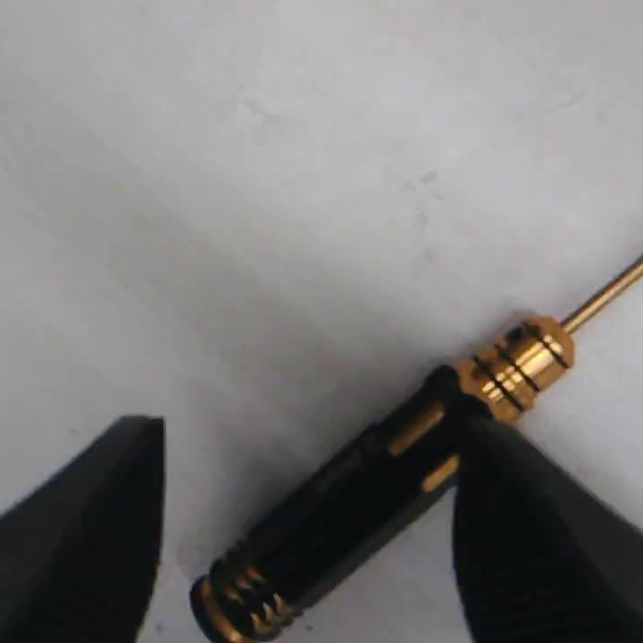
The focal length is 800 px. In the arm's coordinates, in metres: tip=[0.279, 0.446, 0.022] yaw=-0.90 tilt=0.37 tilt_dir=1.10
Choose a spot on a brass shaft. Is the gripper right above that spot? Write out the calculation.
Brass shaft: pixel (594, 306)
Spot straight below the gripper: (337, 428)
Error right in the picture ≈ 0.047 m
Error up in the picture ≈ 0.025 m
Picture right, in the arm's axes = (cos(yaw), sin(yaw)) = (cos(-0.90), sin(-0.90)) = (0.622, -0.783)
Picture up, in the arm's axes = (-sin(yaw), cos(yaw)) = (0.783, 0.622)
Move = error right × picture right + error up × picture up = 0.047 × (0.622, -0.783) + 0.025 × (0.783, 0.622) = (0.049, -0.021) m
Target = tip + move = (0.279, 0.446) + (0.049, -0.021) = (0.328, 0.425) m
Distance to move = √(0.049² + (-0.021)²) = 0.053 m
Lined up (within 0.02 m)? 0.053 ≥ 0.02, so no
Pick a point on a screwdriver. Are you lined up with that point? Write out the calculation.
Screwdriver: pixel (388, 476)
Spot straight below the gripper: (337, 428)
Error right in the picture ≈ 0.011 m
Error up in the picture ≈ -0.006 m
Picture right, in the arm's axes = (cos(yaw), sin(yaw)) = (cos(-0.90), sin(-0.90)) = (0.622, -0.783)
Picture up, in the arm's axes = (-sin(yaw), cos(yaw)) = (0.783, 0.622)
Move = error right × picture right + error up × picture up = 0.011 × (0.622, -0.783) + (-0.006) × (0.783, 0.622) = (0.002, -0.012) m
Target = tip + move = (0.279, 0.446) + (0.002, -0.012) = (0.281, 0.434) m
Distance to move = √(0.002² + (-0.012)²) = 0.012 m
Lined up (within 0.02 m)? 0.012 < 0.02, so yes
